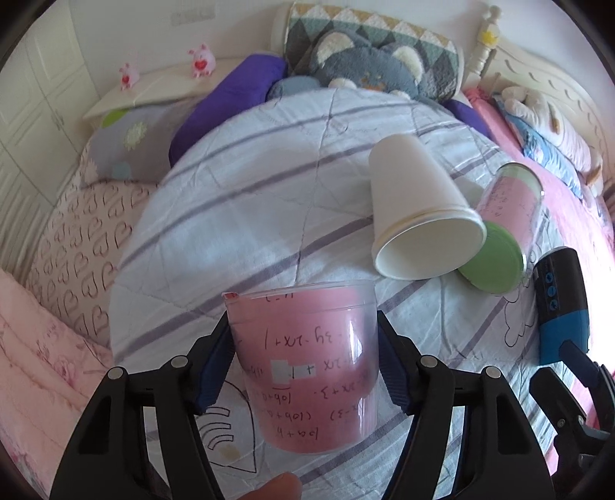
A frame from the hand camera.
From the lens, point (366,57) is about 53.7 cm away.
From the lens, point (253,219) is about 16.8 cm away.
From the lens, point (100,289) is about 54.5 cm away.
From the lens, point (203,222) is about 16.4 cm away.
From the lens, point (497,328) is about 14.2 cm away.
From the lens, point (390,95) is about 27.2 cm away.
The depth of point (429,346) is 13.7 cm.
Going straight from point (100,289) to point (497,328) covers 90.5 cm.
